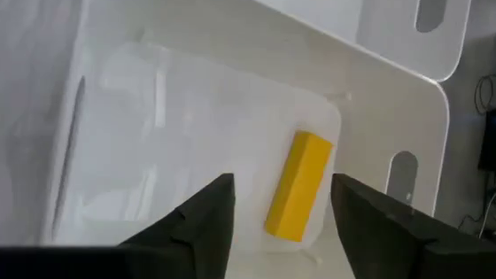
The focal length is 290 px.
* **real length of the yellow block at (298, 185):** 0.078 m
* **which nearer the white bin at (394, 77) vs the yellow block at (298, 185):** the white bin
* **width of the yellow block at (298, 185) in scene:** 0.030 m
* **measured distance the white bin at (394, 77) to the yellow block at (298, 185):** 0.093 m
